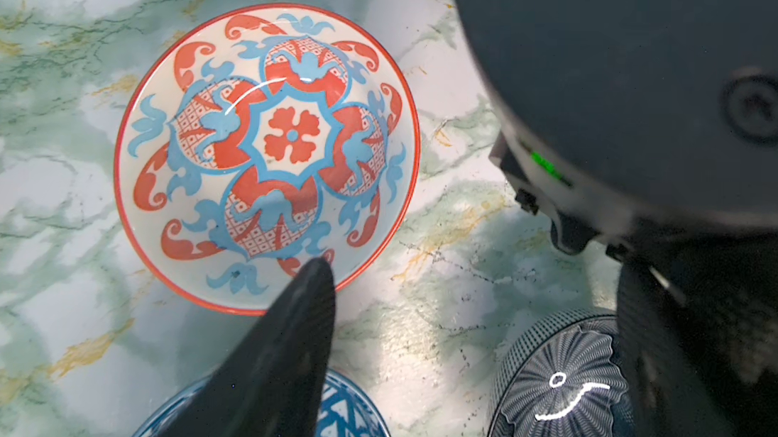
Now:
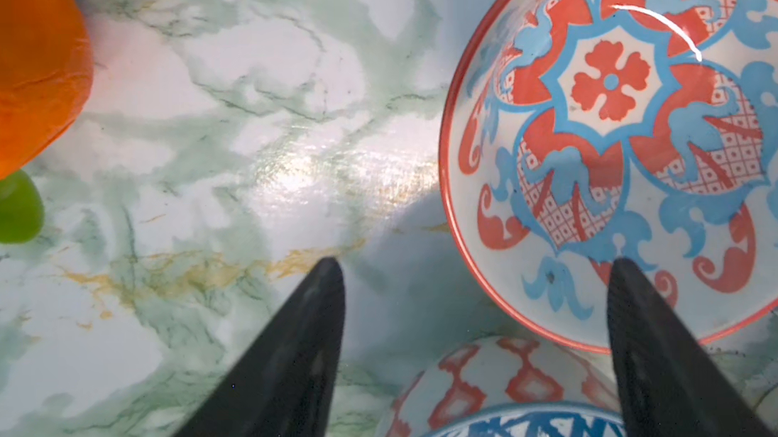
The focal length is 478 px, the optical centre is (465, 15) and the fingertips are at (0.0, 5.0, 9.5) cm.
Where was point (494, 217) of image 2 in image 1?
[188, 243]
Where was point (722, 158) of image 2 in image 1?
[372, 163]
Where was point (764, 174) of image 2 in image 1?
[385, 162]
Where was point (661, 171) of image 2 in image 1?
[343, 187]
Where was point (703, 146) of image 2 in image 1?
[364, 160]
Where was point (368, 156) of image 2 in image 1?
[124, 246]
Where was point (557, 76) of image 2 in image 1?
[251, 141]
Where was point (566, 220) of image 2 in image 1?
[268, 240]
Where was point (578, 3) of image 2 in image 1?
[249, 88]
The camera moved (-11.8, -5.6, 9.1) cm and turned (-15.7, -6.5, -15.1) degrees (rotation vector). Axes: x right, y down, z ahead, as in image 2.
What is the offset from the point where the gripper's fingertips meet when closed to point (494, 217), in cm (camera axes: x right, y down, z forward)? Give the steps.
Match in image 1: (188, 243)
Lens distortion: small
With the camera's turn undone = (188, 243) rotated by (15.7, 6.5, 15.1) degrees = (244, 29)
Disparity in x = 244 − 494 = -250 px
Pixels from centre = 244 − 465 = -221 px
Depth = (focal length × move right − pixels from centre × move ahead) / disparity = (478 × (-11.8) − (-221) × 9.1) / (-250) = (-5640.4 − (-2011.1)) / (-250) = -3629.3 / (-250) = 14.5 cm
Right of the camera ≈ 0.9 cm
Down from the camera ≈ 5.8 cm
Offset = (right, down, depth) − fingertips = (0.9, 5.8, 14.5) − (0.0, 5.0, 9.5) = (0.9, 0.8, 5.0) cm
Would closing now pinch that exact spot? no
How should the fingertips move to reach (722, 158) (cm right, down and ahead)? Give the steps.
Match in image 1: (372, 163)
Lens distortion: small
With the camera's turn undone = (372, 163) rotated by (15.7, 6.5, 15.1) degrees = (413, 7)
Disparity in x = 413 − 722 = -309 px
Pixels from centre = 413 − 465 = -52 px
Depth = (focal length × move right − pixels from centre × move ahead) / disparity = (478 × (-11.8) − (-52) × 9.1) / (-309) = (-5640.4 − (-473.2)) / (-309) = -5167.2 / (-309) = 16.7 cm
Right of the camera ≈ 9.0 cm
Down from the camera ≈ 4.7 cm
Offset = (right, down, depth) − fingertips = (9.0, 4.7, 16.7) − (0.0, 5.0, 9.5) = (9.0, -0.3, 7.2) cm
Would closing now pinch that exact spot? no
